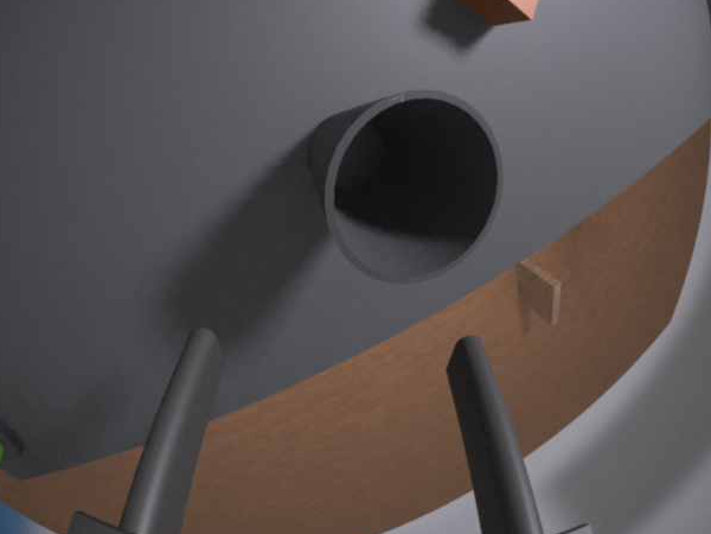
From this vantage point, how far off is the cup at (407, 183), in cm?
17.9 cm
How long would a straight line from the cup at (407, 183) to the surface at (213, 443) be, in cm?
192.8 cm
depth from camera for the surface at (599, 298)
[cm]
215.3 cm
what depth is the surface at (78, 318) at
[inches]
7.3 in
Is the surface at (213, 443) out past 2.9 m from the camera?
Nope
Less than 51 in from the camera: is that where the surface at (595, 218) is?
Nope
